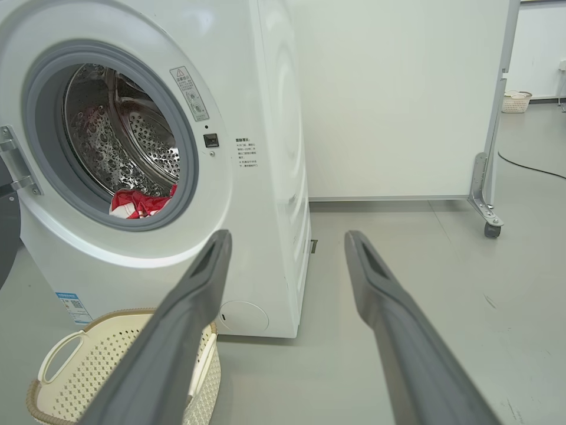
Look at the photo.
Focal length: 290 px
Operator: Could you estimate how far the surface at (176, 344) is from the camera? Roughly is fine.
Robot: In camera coordinates, the surface at (176, 344) has a depth of 7 cm.
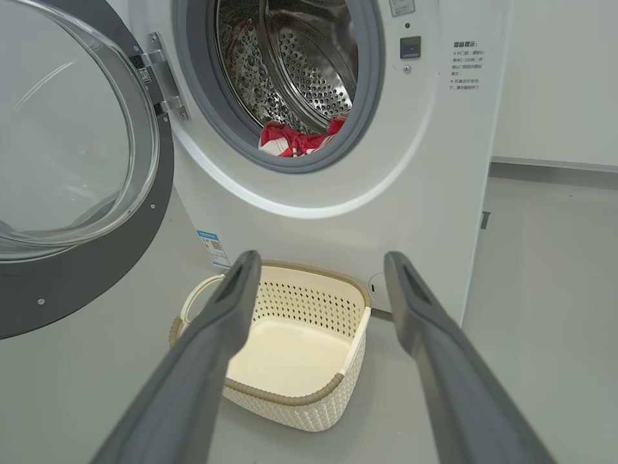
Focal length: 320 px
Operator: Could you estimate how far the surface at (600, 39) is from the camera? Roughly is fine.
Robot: In camera coordinates, the surface at (600, 39) has a depth of 66 cm.
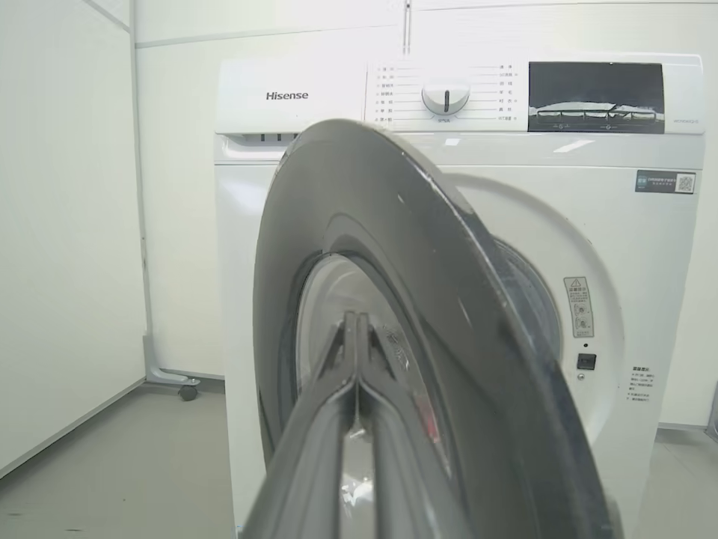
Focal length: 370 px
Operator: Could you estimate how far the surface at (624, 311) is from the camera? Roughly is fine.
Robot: In camera coordinates, the surface at (624, 311) has a depth of 43 cm.
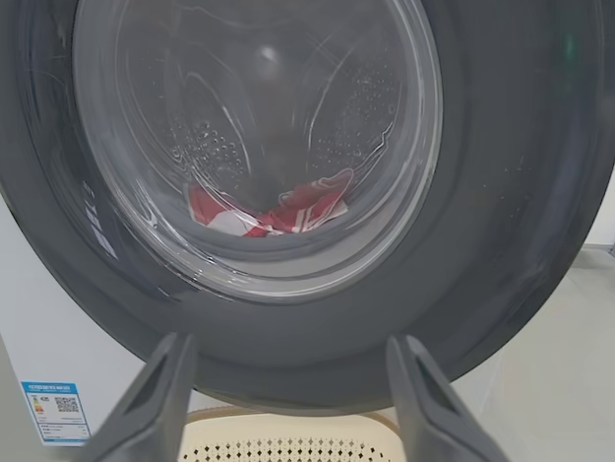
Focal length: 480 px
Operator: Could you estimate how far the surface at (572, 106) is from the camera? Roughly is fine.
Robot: In camera coordinates, the surface at (572, 106) has a depth of 26 cm.
